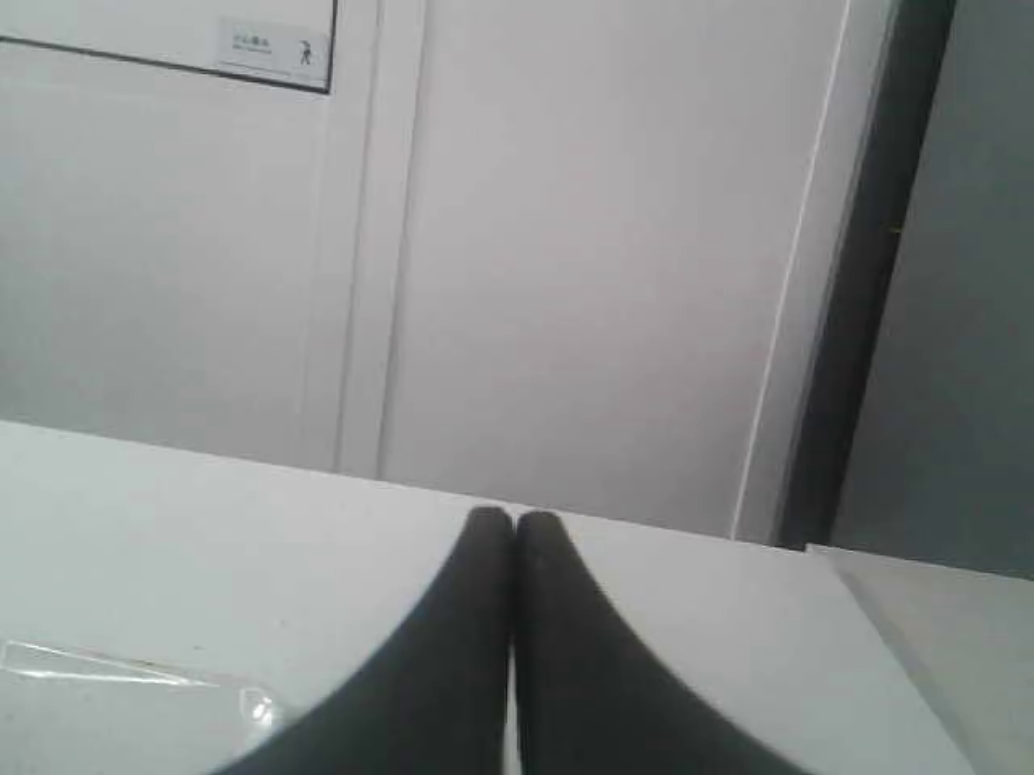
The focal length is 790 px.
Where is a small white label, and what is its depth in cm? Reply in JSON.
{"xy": [278, 52], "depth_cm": 101.2}
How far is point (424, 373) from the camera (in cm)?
109.7
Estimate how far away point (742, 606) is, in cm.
62.2
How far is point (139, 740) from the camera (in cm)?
42.2
